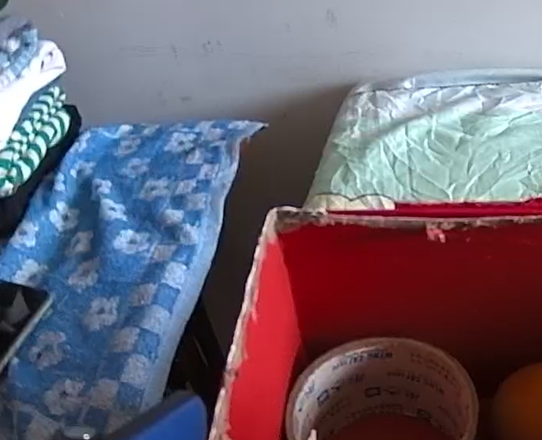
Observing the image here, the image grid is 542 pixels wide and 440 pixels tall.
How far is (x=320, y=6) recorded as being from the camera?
57.2 centimetres

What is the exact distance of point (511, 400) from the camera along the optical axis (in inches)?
8.92

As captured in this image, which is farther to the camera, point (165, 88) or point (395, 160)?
point (165, 88)

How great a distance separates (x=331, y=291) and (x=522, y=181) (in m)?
0.253

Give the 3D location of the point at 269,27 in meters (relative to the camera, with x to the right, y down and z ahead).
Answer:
(-0.007, -0.204, 0.600)

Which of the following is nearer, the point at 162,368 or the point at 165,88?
the point at 162,368

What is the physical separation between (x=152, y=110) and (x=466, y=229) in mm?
552

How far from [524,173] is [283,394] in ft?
0.978

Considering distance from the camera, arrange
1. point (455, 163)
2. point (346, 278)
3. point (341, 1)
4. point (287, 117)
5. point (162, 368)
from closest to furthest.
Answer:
point (346, 278) < point (162, 368) < point (455, 163) < point (341, 1) < point (287, 117)

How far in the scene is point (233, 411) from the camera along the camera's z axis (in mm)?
164

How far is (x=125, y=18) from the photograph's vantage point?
2.072 ft

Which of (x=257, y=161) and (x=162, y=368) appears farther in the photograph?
(x=257, y=161)

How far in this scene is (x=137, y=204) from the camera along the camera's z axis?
507mm

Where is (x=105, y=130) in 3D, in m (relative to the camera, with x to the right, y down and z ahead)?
(-0.184, -0.097, 0.617)

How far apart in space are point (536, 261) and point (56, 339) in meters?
0.326

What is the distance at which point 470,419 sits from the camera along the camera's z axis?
212mm

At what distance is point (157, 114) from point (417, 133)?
1.123 ft

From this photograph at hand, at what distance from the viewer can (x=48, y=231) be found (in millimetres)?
504

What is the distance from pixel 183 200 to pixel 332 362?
0.277 meters

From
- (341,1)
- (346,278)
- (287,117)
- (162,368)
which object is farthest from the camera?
(287,117)

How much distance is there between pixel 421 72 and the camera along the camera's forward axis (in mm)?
583

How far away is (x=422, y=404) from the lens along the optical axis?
0.265m

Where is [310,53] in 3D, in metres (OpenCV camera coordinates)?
(0.037, -0.177, 0.606)
